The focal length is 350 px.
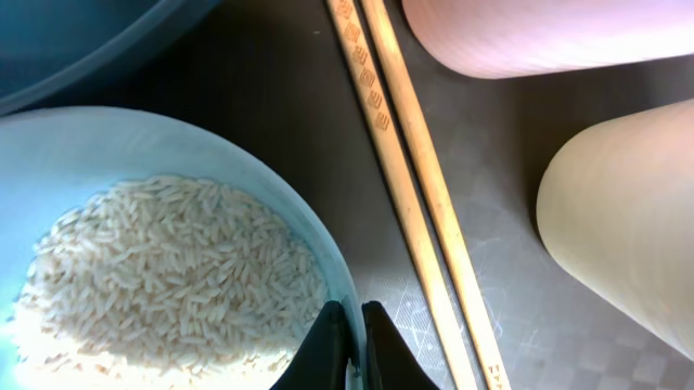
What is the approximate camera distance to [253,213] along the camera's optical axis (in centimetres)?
10.7

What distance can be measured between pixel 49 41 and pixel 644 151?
0.533 feet

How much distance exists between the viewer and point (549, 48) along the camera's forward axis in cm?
6.9

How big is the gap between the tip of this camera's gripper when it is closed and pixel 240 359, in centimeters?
4.1

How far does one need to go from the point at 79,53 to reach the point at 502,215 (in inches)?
5.65

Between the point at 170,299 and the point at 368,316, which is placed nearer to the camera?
the point at 368,316

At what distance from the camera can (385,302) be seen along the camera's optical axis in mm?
123

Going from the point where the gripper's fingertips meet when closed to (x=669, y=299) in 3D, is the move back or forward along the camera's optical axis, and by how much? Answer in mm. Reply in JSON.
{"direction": "back", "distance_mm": 25}

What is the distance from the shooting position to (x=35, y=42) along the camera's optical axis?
103 mm

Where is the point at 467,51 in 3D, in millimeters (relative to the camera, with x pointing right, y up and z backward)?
(31, 38, -93)

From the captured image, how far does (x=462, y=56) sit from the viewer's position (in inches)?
3.87

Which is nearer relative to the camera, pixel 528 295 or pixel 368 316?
pixel 368 316

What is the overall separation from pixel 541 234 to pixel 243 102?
109 millimetres

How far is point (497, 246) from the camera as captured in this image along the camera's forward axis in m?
0.125

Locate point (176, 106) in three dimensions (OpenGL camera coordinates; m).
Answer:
(-0.054, 0.028, -0.108)

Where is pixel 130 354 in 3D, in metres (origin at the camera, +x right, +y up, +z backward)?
(-0.067, -0.049, -0.106)

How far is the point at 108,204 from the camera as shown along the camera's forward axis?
101 millimetres

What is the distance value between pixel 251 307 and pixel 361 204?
0.156 ft

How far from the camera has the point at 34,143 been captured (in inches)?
3.11

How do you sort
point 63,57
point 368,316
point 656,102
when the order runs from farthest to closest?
point 656,102, point 63,57, point 368,316

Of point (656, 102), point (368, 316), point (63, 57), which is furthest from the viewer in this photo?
point (656, 102)

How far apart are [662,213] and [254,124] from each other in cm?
10.5

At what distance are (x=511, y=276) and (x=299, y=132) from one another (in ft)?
0.297

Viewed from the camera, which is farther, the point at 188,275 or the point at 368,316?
the point at 188,275

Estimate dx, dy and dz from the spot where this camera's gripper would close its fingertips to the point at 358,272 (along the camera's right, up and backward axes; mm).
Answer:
(4, 7, -26)

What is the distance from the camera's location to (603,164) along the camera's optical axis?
0.303 feet

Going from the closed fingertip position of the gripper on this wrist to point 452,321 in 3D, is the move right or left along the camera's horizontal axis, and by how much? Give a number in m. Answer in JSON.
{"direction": "right", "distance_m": 0.038}
